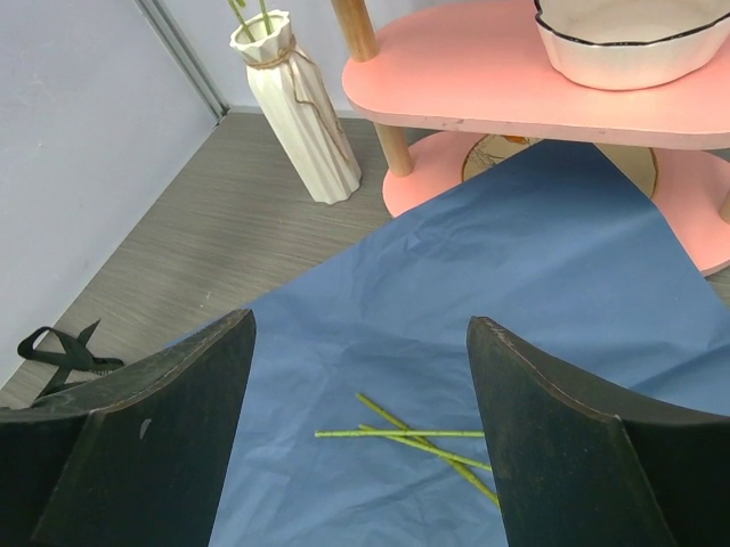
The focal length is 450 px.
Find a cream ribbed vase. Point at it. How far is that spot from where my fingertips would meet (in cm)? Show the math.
Where the fingertips would meet: pixel (358, 327), depth ~ 14.9 cm
Cream ribbed vase: pixel (285, 80), depth ~ 48.2 cm
Forward = object depth - fingertip depth = 48.2 - 14.9 = 33.3 cm
Right of the fingertips ~ -8.5 cm
Down from the fingertips ~ -22.7 cm
Distance = sqrt(forward**2 + right**2 + down**2) = sqrt(33.3**2 + (-8.5)**2 + (-22.7)**2) = 41.2 cm
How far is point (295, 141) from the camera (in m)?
0.548
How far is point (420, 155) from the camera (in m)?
0.589
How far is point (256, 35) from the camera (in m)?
0.486
